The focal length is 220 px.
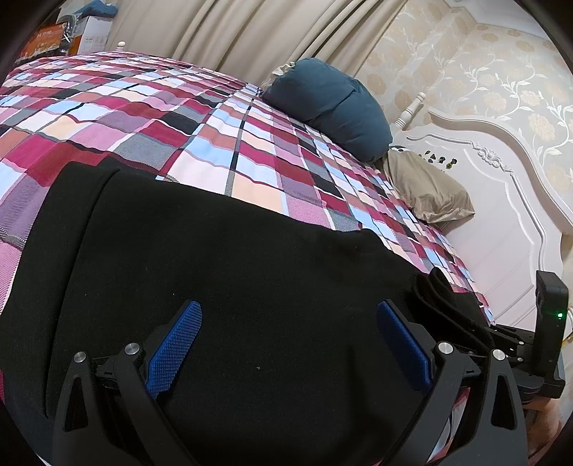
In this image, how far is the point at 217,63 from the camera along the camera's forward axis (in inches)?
39.50

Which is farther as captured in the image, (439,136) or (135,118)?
(439,136)

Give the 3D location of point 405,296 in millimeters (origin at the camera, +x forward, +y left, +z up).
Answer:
(215, -131, -63)

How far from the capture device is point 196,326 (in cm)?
9.5

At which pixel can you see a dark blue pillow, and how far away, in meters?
[329,104], 0.650 meters

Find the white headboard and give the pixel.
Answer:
[501, 201]

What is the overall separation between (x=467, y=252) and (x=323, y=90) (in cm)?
82.7

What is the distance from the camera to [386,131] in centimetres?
73.7

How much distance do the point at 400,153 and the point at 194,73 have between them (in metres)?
0.981

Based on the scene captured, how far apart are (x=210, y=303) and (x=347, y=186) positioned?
1.353 ft

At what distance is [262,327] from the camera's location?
0.119 m

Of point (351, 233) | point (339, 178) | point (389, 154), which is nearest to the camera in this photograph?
point (351, 233)

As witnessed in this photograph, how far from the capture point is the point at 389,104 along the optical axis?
1.224 metres

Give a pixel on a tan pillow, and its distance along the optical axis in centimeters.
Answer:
[425,185], 68.6 centimeters

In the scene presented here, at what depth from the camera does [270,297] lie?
0.134 metres

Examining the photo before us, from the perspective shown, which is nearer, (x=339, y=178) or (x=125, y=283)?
(x=125, y=283)

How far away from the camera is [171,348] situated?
0.229 ft

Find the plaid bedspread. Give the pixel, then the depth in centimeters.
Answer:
(178, 118), 26.7 centimeters

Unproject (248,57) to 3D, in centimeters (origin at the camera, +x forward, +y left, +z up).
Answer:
(104.8, 26.2, 120.3)

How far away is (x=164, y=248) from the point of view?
0.373 feet

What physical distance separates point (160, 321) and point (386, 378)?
0.154 meters
